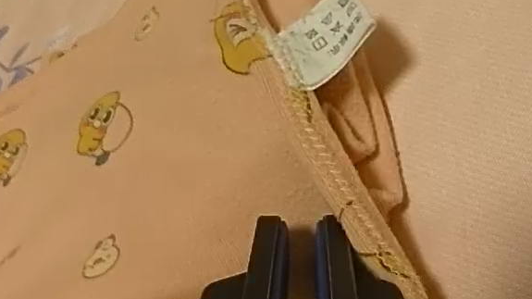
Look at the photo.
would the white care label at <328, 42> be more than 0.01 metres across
yes
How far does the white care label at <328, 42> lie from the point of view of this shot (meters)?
0.13
